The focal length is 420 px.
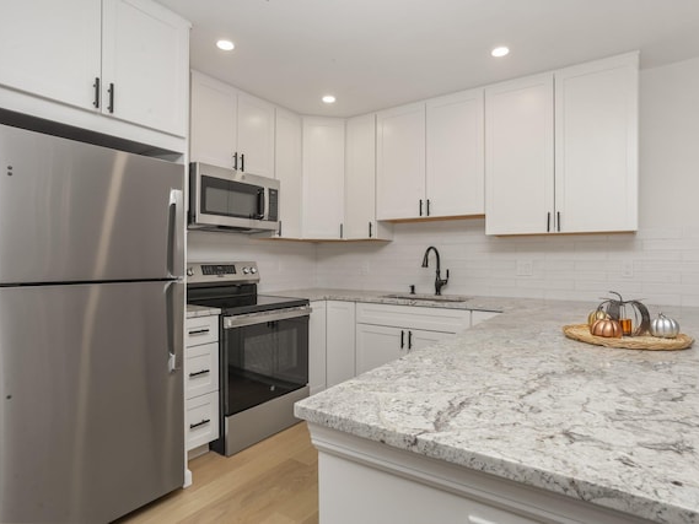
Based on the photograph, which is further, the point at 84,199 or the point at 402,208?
the point at 402,208

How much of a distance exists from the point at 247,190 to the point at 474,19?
1716 mm

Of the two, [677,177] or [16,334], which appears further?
[677,177]

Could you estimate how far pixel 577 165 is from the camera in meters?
2.60

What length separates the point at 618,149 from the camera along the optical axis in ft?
8.12

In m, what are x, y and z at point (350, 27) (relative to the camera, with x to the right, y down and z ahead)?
(0.01, -1.25, 2.22)

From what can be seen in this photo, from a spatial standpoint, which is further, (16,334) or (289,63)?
(289,63)

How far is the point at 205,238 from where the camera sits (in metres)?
3.03

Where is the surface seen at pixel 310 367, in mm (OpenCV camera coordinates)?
(-290, 786, 3108)

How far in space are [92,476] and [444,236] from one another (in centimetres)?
273

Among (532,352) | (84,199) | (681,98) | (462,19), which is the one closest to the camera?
(532,352)

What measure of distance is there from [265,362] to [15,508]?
4.55 feet

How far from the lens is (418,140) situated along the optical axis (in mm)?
3234

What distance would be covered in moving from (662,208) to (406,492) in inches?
109

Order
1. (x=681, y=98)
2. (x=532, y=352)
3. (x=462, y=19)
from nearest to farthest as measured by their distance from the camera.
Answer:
(x=532, y=352) < (x=462, y=19) < (x=681, y=98)

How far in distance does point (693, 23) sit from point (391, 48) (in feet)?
5.18

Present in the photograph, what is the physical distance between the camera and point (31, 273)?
4.94 ft

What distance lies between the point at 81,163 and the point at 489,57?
2.27 metres

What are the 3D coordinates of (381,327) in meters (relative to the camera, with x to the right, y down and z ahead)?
(0.24, 0.48, 3.09)

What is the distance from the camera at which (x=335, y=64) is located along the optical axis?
2.65 meters

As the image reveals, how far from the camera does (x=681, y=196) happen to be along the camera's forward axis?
8.43 feet

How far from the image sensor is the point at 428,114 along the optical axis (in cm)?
319

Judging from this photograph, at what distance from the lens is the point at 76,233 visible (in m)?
1.63
